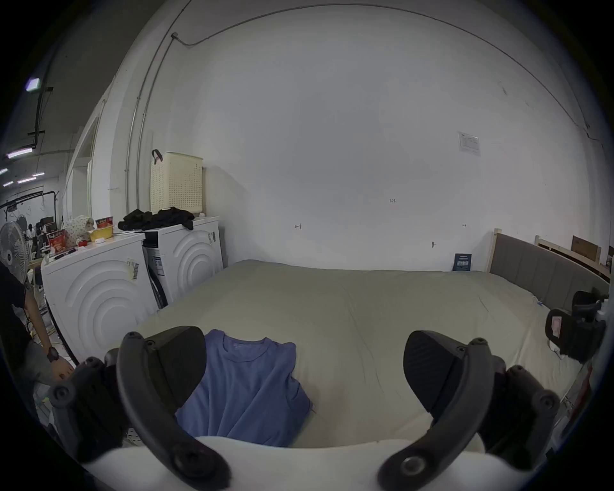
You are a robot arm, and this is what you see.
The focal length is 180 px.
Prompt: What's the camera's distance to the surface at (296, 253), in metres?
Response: Around 1.316 metres.

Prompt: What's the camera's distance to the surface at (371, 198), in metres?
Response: Around 1.127 metres.

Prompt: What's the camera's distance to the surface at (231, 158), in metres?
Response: Around 1.248 metres.

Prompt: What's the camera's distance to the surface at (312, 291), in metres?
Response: Around 0.879 metres.

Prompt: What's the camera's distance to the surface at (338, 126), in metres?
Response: Around 1.054 metres.

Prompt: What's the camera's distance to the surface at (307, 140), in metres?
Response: Around 1.118 metres.

